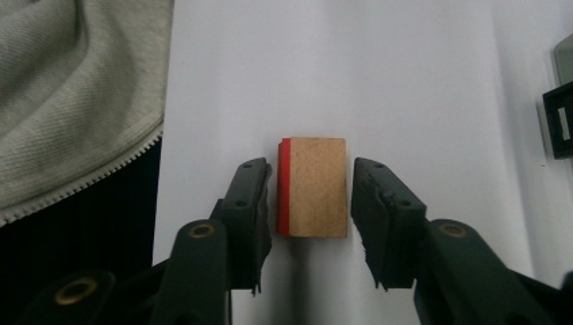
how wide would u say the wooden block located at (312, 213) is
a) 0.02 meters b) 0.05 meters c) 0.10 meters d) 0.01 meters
a) 0.02 meters

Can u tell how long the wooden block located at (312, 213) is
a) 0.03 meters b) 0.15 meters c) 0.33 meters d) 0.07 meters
a) 0.03 meters

